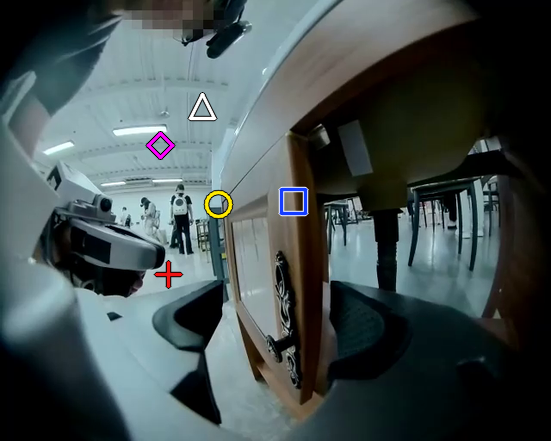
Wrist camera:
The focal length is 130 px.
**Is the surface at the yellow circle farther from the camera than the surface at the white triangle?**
Yes.

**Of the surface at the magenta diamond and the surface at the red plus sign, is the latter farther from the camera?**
No.

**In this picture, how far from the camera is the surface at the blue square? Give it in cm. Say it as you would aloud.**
Eight centimetres.

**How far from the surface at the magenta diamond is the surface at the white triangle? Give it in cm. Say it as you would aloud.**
One hundred seventy-two centimetres.

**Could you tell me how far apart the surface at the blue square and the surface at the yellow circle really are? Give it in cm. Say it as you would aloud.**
Three hundred fifteen centimetres.

